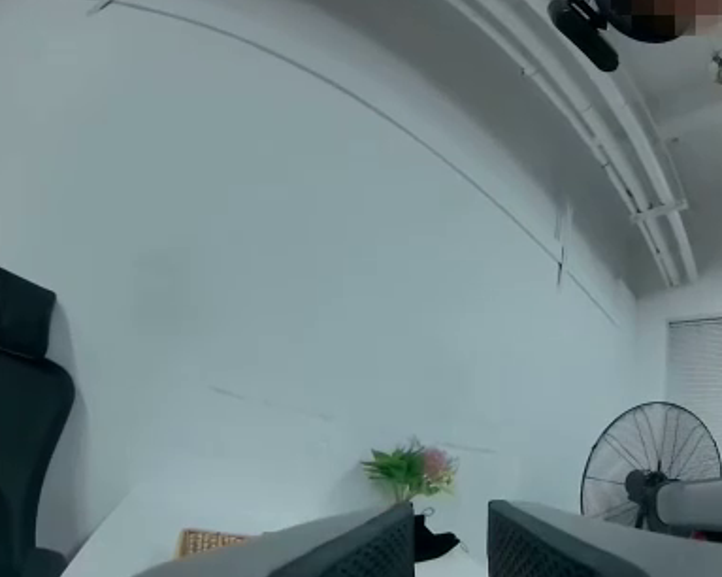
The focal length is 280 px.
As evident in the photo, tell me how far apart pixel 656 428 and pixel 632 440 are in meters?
0.136

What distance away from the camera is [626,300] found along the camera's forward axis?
1.759m

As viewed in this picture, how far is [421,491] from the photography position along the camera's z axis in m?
0.629

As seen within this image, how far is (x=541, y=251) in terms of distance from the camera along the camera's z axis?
1310 millimetres

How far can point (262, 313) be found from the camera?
2.522 ft

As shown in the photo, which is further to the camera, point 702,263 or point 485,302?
point 702,263

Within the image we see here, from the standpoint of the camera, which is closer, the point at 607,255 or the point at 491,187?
the point at 491,187

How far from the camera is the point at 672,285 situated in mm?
1575

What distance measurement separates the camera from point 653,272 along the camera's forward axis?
1.791m

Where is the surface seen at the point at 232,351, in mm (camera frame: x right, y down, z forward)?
(-328, 145, 716)

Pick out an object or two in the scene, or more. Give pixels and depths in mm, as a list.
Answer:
- plain white wall (308, 202): 894 mm

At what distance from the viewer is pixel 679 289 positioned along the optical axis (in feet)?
4.930

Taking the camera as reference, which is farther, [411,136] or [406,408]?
[411,136]

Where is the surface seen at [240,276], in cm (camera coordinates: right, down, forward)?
(-31.5, -3.9, 77.3)

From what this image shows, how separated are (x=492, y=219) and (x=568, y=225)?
2.372 feet

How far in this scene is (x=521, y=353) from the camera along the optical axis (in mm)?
1083

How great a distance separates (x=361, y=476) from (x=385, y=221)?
2.661 ft

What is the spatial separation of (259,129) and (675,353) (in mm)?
2906
